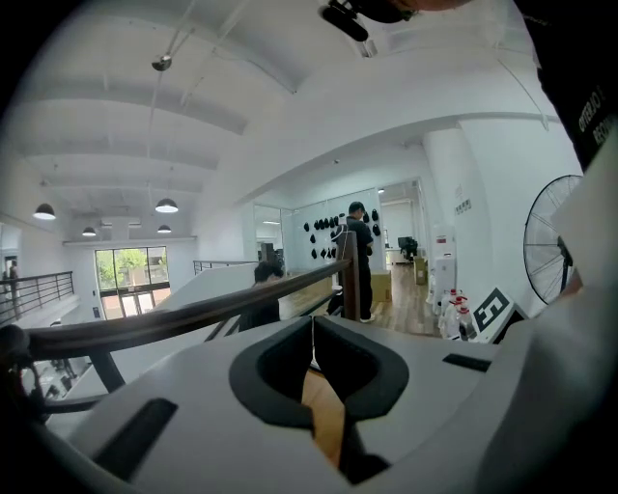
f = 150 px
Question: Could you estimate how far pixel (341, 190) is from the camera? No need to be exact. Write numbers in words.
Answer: Three hundred thirty-six centimetres.

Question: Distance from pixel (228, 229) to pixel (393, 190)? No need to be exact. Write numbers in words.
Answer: Five hundred eighty-three centimetres.

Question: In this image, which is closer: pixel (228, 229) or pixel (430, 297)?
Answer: Pixel (430, 297).

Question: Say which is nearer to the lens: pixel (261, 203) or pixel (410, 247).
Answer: Pixel (261, 203).

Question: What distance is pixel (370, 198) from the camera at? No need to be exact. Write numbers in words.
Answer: Two hundred ninety-eight centimetres.

